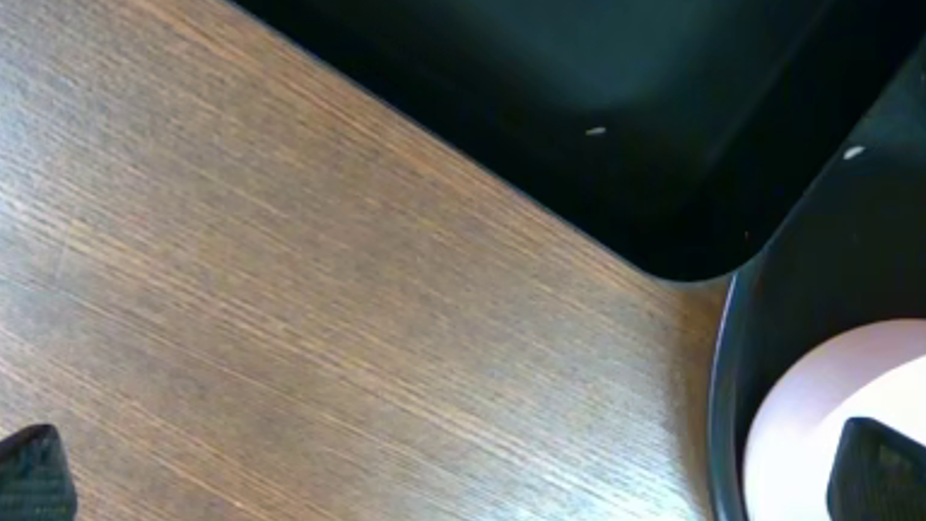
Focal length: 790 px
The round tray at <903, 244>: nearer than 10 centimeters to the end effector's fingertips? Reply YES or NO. NO
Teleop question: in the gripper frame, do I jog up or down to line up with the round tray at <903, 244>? down
